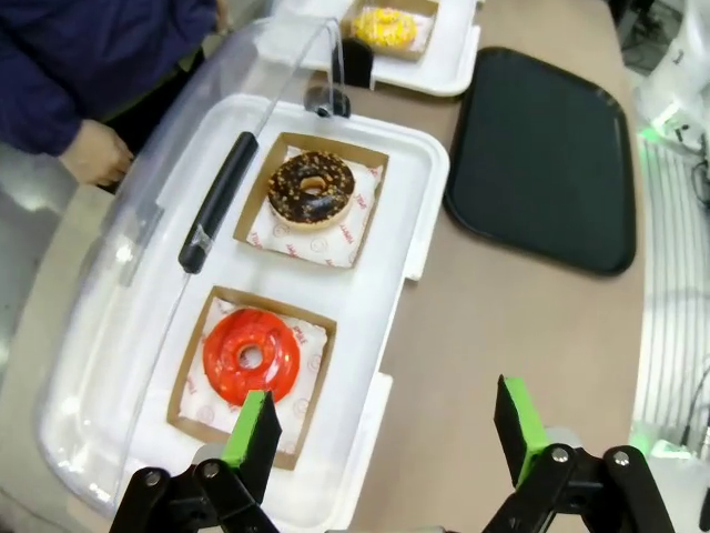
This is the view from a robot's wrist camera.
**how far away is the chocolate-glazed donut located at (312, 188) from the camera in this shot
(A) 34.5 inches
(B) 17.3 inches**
(B)

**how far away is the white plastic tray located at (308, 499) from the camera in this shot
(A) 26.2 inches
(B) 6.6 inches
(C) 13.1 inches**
(C)

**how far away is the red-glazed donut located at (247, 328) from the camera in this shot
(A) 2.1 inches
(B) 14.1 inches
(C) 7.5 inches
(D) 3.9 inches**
(B)

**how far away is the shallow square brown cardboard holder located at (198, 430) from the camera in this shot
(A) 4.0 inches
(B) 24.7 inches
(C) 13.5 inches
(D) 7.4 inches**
(C)

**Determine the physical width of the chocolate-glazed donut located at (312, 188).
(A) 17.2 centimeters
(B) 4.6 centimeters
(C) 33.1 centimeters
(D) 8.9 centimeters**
(D)

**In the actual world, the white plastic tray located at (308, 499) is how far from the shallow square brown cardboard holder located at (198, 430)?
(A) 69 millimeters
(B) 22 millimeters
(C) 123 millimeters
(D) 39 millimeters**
(C)

